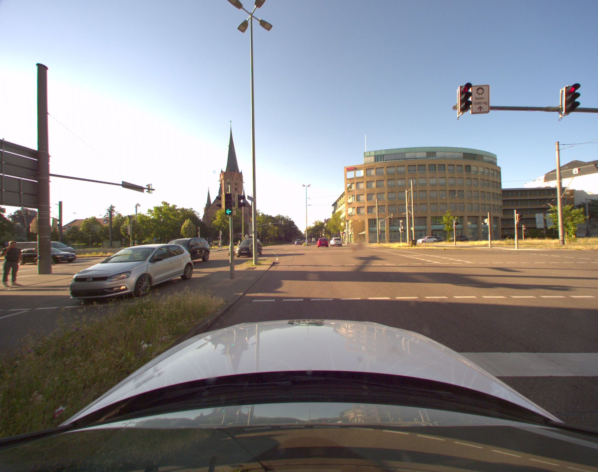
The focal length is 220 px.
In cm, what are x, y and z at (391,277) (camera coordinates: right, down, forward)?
(314, 152, 796)

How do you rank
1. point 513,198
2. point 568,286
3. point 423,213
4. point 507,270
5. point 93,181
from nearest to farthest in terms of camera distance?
point 568,286, point 507,270, point 93,181, point 423,213, point 513,198

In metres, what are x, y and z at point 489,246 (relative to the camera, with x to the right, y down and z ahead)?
(19.35, 1.23, 23.27)

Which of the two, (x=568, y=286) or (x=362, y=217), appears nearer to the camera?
(x=568, y=286)

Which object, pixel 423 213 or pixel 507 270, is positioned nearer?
pixel 507 270

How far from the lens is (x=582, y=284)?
650 cm

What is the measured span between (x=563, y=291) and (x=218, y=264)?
14420 mm

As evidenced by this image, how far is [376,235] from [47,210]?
61184mm

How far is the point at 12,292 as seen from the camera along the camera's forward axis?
8.05 m

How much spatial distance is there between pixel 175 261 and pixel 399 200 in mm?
61934

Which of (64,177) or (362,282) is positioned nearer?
(362,282)

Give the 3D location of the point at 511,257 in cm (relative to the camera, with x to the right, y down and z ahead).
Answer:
(1290, 140, 1383)

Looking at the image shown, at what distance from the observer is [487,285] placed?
660cm

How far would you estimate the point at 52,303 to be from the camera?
19.6 ft

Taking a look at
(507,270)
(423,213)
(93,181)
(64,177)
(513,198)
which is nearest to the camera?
(507,270)

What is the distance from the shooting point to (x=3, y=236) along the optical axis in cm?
6627

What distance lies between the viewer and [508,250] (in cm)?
1883

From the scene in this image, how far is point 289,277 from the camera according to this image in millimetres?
8416

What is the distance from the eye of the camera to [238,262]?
14.8 m

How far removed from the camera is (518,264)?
10.7 metres

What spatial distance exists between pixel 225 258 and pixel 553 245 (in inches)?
1222

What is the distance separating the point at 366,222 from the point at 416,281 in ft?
189

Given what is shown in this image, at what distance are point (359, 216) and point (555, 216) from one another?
3909 cm
